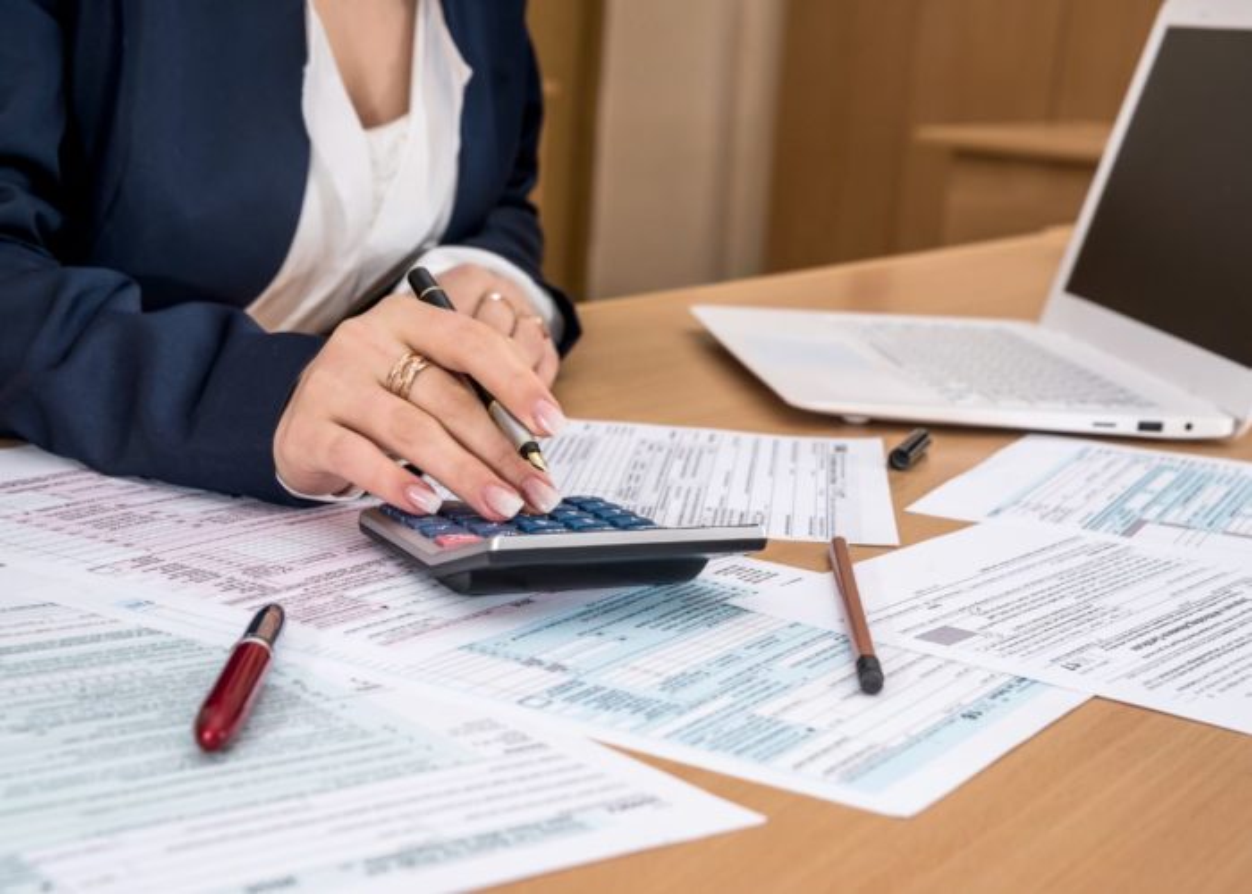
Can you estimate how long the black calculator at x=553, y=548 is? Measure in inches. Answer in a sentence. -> The estimate for the length of the black calculator at x=553, y=548 is 6.3 inches.
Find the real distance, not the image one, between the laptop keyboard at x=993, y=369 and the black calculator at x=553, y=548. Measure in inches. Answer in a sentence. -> A string stretched from the laptop keyboard at x=993, y=369 to the black calculator at x=553, y=548 would measure 22.7 inches.
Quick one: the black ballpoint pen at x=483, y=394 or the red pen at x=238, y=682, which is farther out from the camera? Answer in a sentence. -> Comparing the black ballpoint pen at x=483, y=394 and the red pen at x=238, y=682, the more distant object is the black ballpoint pen.
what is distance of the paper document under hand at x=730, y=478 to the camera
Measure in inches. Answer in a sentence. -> The depth of the paper document under hand at x=730, y=478 is 47.6 inches.
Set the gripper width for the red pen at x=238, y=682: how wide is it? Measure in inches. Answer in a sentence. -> The breadth of the red pen at x=238, y=682 is about 0.6 inches.
